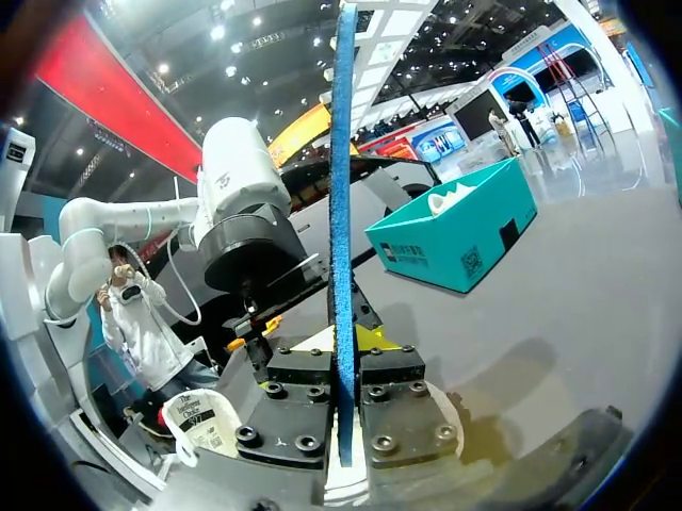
How far is the spot at pixel <277, 76> from where the picture was taken?
(A) 9.7 ft
(B) 3.6 ft
(C) 5.9 ft
(D) 15.8 ft

(D)

For the spot at pixel <441, 360> and the spot at pixel <450, 65>, which is farther from the camera?
(A) the spot at pixel <441, 360>
(B) the spot at pixel <450, 65>

(B)

is the camera less than 10 ft away from the spot at pixel <377, 136>
(A) Yes
(B) No

(B)

Need depth of the spot at pixel <259, 344> from the camera.
(A) 0.2 ft
(B) 0.3 ft
(C) 0.6 ft
(D) 0.1 ft

(C)

Distance, the spot at pixel <259, 344> to the spot at pixel <277, 76>?
(A) 22.7 ft
(B) 41.8 ft

(A)

